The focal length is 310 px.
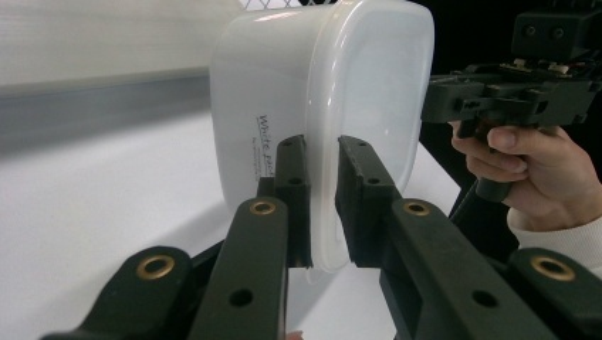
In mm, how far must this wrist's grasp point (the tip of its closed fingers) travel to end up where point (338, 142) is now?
14

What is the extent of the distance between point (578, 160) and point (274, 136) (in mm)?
215

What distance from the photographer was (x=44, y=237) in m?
0.17

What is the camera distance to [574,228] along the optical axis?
0.24 m

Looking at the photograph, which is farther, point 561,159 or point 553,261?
point 561,159

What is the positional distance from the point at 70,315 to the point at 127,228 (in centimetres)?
5.4

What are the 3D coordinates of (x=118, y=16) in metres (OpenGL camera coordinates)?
(-0.164, 0.138, -0.274)

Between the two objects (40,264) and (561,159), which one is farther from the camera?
(561,159)

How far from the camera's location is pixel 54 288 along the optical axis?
160 millimetres

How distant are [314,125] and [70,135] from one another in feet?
0.61

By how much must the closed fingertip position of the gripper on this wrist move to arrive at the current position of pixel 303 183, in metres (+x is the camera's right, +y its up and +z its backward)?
(-0.004, -0.008, 0.025)

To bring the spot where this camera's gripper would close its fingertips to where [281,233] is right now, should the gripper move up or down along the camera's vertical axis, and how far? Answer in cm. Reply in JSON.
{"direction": "down", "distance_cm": 1.8}

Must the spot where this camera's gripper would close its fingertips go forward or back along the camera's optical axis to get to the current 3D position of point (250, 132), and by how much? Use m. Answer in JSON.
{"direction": "forward", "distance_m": 0.050}

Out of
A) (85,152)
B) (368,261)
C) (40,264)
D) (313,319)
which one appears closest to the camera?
(368,261)

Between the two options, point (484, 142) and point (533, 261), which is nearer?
point (533, 261)

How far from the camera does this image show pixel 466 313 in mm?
47

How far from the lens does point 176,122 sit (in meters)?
0.27

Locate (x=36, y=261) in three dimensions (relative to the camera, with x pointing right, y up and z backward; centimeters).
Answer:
(-14.0, -4.8, -16.2)

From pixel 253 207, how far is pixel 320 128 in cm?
4.8

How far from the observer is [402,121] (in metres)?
0.19

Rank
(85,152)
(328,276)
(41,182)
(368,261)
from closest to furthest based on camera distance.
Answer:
(368,261) → (41,182) → (85,152) → (328,276)

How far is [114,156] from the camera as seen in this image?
8.54 inches

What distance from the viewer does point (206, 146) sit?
0.27 m

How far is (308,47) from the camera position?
12.0cm

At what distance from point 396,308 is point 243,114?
0.381ft

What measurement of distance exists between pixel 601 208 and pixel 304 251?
0.27 metres

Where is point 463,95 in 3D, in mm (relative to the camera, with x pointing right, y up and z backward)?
(100, 46, -189)
